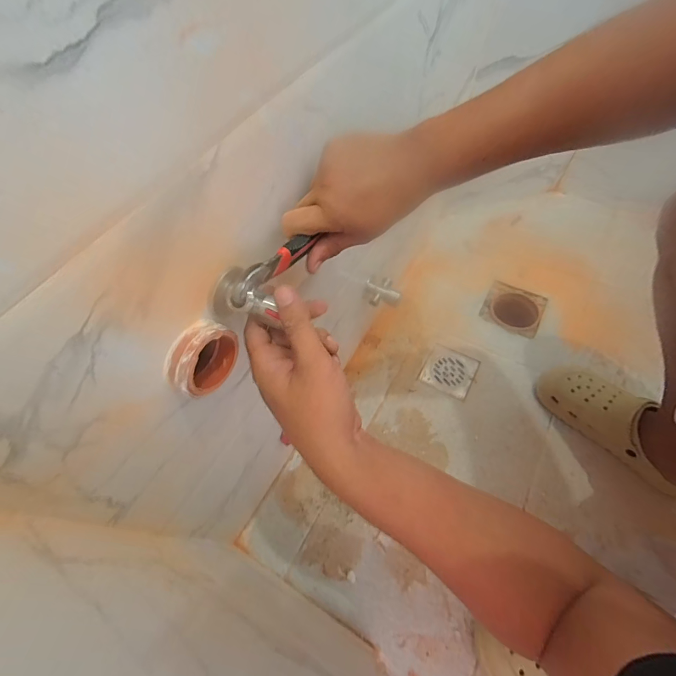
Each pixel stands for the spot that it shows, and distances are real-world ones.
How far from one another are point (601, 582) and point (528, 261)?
0.824m

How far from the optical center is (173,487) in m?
0.389

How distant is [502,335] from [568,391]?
185 mm

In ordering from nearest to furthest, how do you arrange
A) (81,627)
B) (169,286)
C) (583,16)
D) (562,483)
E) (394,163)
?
(81,627), (169,286), (394,163), (562,483), (583,16)

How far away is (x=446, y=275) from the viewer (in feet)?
3.147

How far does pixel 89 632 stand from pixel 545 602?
0.296 meters

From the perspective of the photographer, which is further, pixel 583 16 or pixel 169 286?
pixel 583 16

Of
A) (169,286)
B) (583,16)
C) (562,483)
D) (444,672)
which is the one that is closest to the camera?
(169,286)

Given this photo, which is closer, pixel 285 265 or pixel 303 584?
pixel 285 265

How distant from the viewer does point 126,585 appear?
0.233 m

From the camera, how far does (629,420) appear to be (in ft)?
2.037

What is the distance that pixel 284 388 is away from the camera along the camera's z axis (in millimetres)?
266

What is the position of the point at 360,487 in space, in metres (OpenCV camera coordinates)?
(0.016, 0.107, 0.261)

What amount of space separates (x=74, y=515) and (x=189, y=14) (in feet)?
1.083

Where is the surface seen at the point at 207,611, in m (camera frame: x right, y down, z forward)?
(-0.100, 0.209, 0.280)

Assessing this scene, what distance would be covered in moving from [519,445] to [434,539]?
19.46 inches

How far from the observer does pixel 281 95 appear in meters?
0.277

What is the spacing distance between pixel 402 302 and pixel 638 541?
0.604m

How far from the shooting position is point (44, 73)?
15.2cm

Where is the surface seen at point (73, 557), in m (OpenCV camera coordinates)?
(-0.163, 0.135, 0.225)

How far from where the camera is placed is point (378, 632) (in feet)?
1.829

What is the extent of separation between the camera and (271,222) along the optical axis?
1.079 feet
